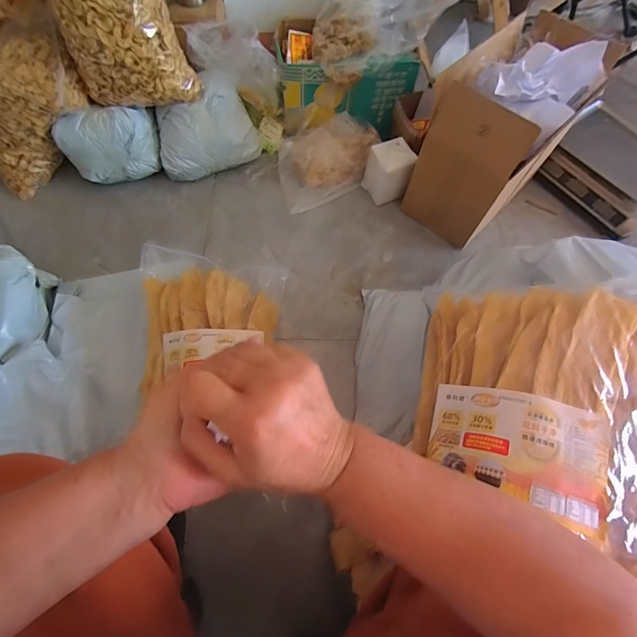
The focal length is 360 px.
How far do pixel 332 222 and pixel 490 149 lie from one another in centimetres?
39.6

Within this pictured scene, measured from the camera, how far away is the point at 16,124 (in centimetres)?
84.1

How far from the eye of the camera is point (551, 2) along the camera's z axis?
1.305m

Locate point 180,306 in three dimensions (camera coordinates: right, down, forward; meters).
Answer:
(-0.295, -0.026, 0.764)

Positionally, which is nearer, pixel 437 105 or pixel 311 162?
pixel 437 105

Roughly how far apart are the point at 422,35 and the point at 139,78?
68.1cm

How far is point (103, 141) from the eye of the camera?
0.870m

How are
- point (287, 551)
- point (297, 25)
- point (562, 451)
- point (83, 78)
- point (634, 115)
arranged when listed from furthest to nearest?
1. point (634, 115)
2. point (297, 25)
3. point (83, 78)
4. point (287, 551)
5. point (562, 451)

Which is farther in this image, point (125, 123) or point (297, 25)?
point (297, 25)

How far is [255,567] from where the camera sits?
679 mm

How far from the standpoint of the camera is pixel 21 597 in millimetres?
203

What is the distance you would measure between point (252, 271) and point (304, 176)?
0.324m

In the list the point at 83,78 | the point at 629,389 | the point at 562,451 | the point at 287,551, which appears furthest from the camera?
the point at 83,78

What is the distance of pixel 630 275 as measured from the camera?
0.544m

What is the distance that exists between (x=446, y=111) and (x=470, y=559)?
0.783 m

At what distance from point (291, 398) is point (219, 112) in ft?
3.036

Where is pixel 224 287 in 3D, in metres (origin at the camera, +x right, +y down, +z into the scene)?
(-0.203, -0.066, 0.777)

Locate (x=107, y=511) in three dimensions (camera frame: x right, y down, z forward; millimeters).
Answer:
(-129, 118, 215)

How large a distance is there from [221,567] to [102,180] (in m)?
0.950

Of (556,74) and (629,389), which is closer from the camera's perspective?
(629,389)

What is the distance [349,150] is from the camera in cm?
99.7

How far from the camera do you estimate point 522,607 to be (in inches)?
8.04

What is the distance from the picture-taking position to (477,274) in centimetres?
74.0
